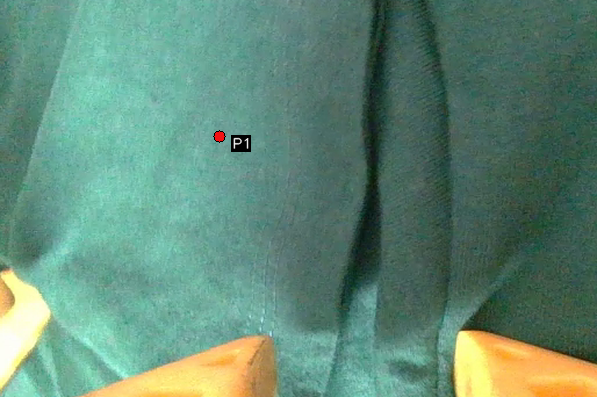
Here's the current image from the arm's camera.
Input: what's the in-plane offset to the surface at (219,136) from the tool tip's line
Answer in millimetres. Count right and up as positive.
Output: [-35, +36]
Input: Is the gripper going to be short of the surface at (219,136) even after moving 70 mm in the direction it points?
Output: No.
